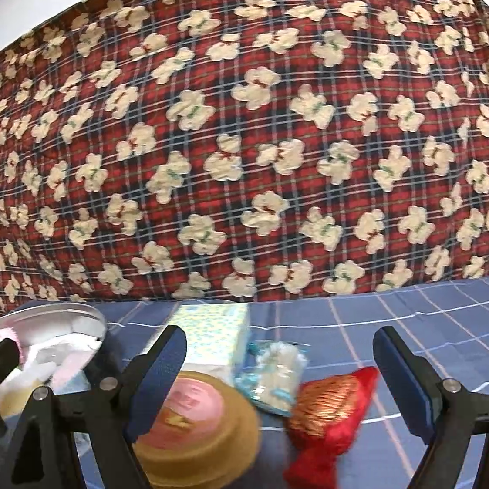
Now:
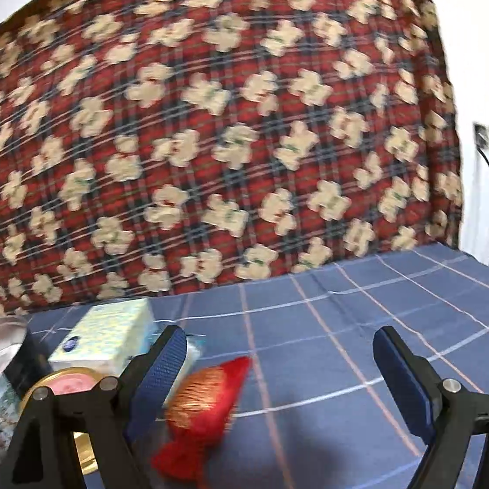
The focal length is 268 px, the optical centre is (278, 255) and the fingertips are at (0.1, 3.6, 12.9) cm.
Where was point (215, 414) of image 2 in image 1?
[351, 422]
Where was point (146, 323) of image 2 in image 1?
[246, 329]
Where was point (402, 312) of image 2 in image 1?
[482, 335]
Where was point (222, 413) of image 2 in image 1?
[356, 421]
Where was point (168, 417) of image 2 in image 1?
[293, 425]
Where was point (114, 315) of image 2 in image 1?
[215, 317]
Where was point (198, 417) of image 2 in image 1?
[333, 425]
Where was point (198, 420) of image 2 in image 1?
[333, 428]
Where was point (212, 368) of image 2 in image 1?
[340, 376]
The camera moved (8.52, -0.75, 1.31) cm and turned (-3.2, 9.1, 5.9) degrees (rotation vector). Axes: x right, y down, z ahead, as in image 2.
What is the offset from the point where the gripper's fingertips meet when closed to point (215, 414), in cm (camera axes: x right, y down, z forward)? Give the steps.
In image 1: (351, 422)
Lens distortion: too large to triangulate
Estimated depth ≈ 16.7 cm
Right of the camera ≈ -4.6 cm
Down from the camera ≈ 11.6 cm
Offset = (right, down, depth) − fingertips = (-4.6, 11.6, 16.7) − (0.1, 3.6, 12.9) = (-4.7, 8.0, 3.8) cm
Between the fingers? no
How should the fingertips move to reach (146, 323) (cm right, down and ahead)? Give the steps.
In image 1: (246, 329)
Lens distortion: too large to triangulate
Estimated depth ≈ 29.8 cm
Right of the camera ≈ -16.6 cm
Down from the camera ≈ 8.5 cm
Offset = (right, down, depth) − fingertips = (-16.6, 8.5, 29.8) − (0.1, 3.6, 12.9) = (-16.7, 4.9, 16.9) cm
Between the fingers? no
